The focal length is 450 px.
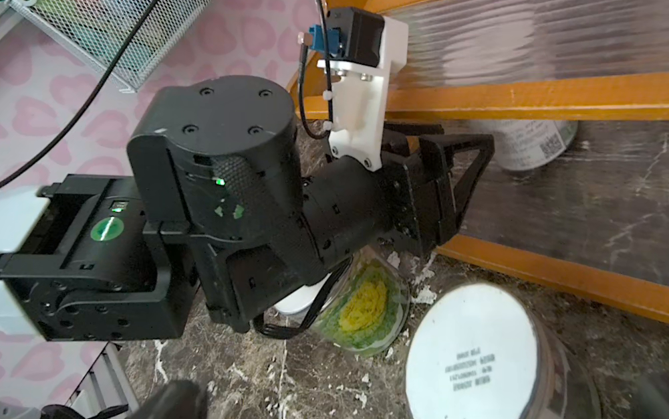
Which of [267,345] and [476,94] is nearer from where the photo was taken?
[476,94]

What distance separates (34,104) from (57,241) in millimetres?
588

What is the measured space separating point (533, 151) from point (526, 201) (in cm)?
4.5

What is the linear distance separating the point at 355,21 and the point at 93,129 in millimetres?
662

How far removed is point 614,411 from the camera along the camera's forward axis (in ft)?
0.90

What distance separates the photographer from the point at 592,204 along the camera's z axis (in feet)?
1.12

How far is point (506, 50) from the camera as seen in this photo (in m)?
0.27

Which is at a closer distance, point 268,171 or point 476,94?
point 268,171

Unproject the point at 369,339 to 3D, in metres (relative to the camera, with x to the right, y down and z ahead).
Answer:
(0.035, 0.106, 0.419)

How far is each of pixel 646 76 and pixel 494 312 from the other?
0.468ft

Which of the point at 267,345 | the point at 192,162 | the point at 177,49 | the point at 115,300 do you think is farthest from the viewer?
the point at 177,49

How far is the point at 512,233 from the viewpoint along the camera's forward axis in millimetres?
384

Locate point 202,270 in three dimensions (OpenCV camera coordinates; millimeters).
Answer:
(-65, 28, 254)

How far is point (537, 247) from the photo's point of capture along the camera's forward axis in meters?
0.36

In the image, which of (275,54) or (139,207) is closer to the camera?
(139,207)

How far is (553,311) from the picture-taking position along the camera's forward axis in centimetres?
32.9

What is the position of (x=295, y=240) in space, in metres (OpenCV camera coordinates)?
(-0.018, 0.014, 0.246)

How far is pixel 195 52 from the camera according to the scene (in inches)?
32.28

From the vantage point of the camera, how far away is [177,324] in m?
0.27

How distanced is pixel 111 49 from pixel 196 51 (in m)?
0.16

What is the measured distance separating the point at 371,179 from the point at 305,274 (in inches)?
2.49

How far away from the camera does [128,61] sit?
0.71 m

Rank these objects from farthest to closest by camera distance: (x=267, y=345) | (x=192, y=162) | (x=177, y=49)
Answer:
1. (x=177, y=49)
2. (x=267, y=345)
3. (x=192, y=162)
